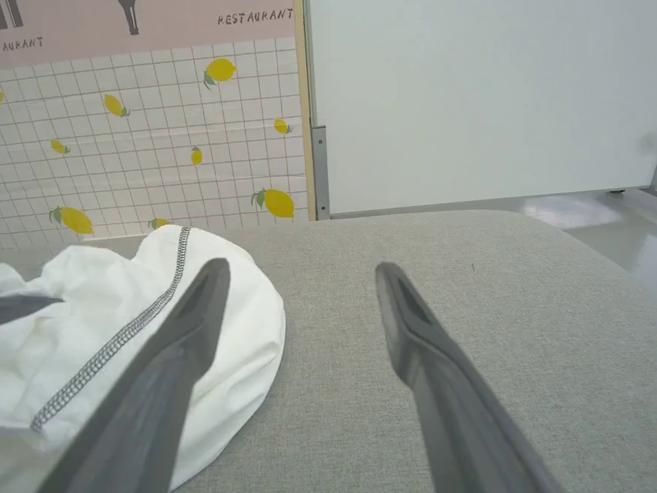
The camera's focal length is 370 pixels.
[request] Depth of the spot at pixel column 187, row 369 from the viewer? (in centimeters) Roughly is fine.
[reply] 8 centimetres
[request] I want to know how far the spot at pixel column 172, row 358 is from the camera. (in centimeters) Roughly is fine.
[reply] 8 centimetres
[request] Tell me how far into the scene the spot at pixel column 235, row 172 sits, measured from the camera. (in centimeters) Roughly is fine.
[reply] 99 centimetres
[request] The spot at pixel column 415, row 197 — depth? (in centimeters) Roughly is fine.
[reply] 124 centimetres
